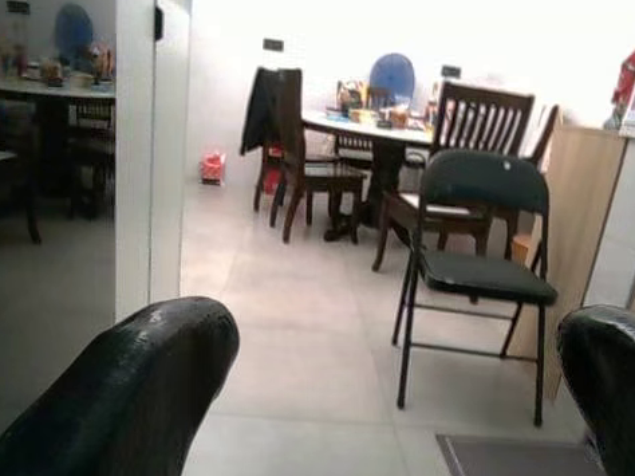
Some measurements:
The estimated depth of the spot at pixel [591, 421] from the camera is 90 mm.
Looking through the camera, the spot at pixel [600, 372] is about 85 mm away.
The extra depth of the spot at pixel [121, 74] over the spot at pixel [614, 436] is 965 mm.
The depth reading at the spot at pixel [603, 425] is 85 mm.
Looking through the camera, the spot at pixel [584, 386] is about 91 mm away.
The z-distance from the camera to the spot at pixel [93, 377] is 69 mm.
